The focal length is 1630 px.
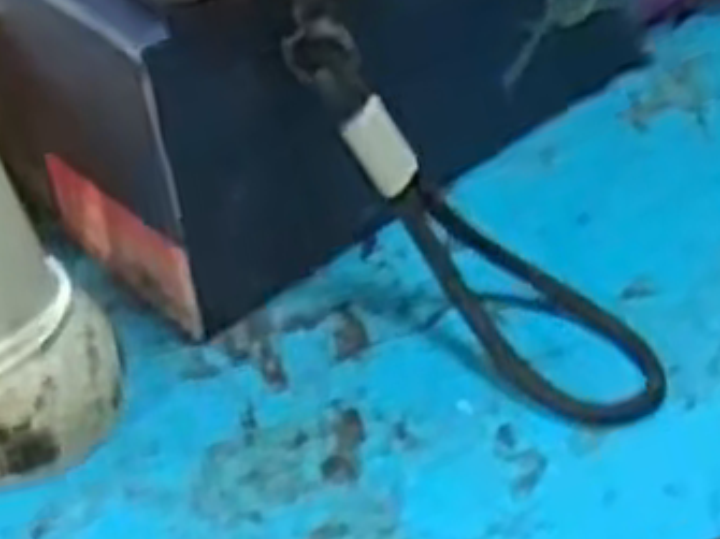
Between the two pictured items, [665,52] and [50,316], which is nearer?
[50,316]

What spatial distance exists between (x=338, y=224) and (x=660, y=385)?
113 millimetres

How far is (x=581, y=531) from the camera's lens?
45.1 cm

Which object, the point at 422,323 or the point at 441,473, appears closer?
the point at 441,473

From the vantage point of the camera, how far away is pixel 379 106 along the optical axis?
18.79 inches

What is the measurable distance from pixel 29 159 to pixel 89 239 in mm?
33

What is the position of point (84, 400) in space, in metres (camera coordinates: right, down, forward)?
(-0.079, 0.038, 0.480)

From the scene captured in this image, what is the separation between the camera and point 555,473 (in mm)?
467

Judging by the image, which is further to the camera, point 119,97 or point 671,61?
point 671,61

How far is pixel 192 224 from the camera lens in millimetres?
485

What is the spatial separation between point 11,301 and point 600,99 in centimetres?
23.9

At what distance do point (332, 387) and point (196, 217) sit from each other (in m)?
0.066

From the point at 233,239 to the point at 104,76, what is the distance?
6.7 cm

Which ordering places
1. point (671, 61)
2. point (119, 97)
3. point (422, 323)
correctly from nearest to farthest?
point (119, 97), point (422, 323), point (671, 61)

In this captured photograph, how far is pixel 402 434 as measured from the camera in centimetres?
48.2

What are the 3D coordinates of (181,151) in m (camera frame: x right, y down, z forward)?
(-0.051, -0.034, 0.472)

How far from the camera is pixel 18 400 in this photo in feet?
1.537

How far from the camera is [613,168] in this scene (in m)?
0.567

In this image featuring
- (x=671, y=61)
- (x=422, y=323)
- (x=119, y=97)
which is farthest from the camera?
(x=671, y=61)

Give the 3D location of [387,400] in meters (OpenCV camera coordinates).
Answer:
(0.008, 0.039, 0.492)

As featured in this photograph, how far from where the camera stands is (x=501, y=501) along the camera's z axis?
1.510 ft

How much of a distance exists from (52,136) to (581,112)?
193 mm

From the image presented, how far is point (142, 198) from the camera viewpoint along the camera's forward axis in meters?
0.490
